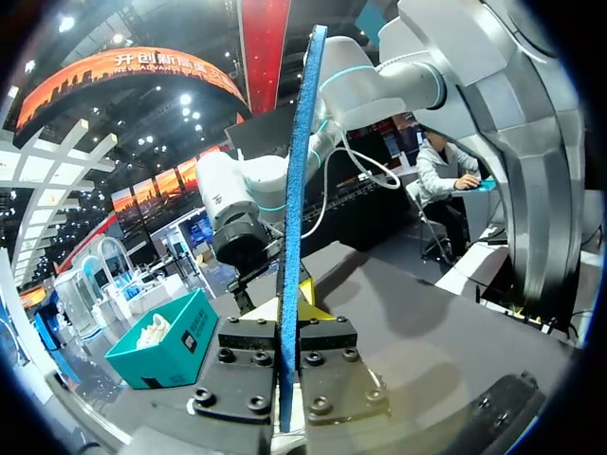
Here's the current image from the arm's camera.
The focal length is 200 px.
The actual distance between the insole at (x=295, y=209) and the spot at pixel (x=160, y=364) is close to 0.53 metres.
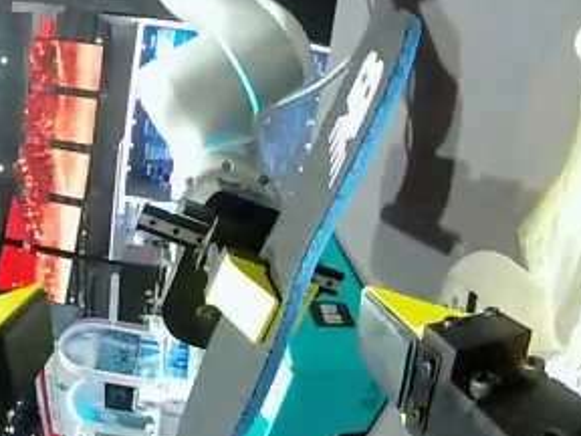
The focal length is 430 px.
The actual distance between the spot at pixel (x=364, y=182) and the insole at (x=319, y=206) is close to 0.53 metres.
